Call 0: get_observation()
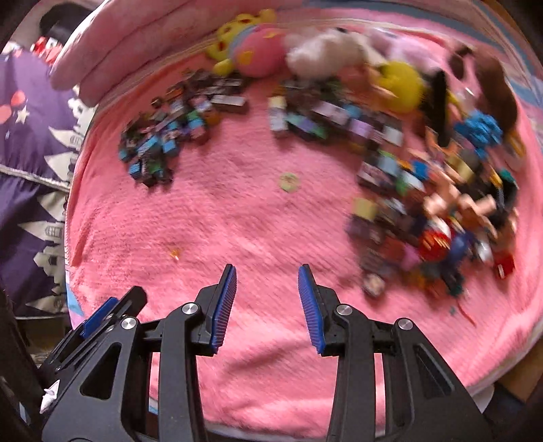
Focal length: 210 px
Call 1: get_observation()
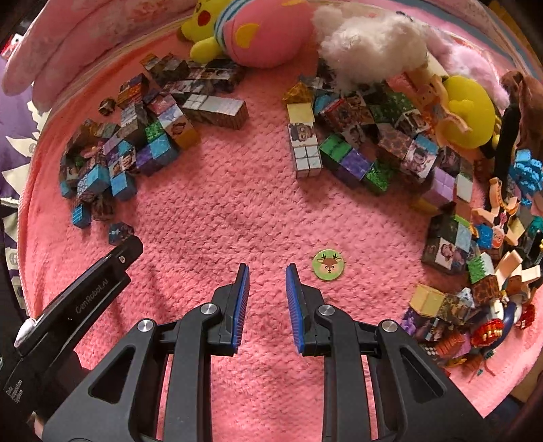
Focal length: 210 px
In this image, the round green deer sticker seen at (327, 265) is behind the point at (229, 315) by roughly 7.1 centimetres.
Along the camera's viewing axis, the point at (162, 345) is 6.3 centimetres out.
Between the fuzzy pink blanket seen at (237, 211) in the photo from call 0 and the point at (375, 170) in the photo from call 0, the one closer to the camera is the point at (375, 170) in the photo from call 0.
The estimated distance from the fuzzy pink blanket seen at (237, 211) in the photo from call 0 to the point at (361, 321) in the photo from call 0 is 22.0 centimetres.
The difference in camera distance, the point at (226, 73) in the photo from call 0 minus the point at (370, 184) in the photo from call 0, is 7.3 centimetres.
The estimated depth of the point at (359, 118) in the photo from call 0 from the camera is 21.7 centimetres.
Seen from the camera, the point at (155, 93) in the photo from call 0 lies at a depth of 36.0 centimetres.
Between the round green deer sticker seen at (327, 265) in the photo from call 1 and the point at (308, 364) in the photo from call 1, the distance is 8.5 centimetres.
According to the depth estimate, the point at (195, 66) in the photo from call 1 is 18.2 centimetres from the camera.
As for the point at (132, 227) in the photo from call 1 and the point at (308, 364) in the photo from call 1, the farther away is the point at (132, 227) in the photo from call 1.
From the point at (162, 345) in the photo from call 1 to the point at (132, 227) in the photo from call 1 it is 15.8 centimetres.
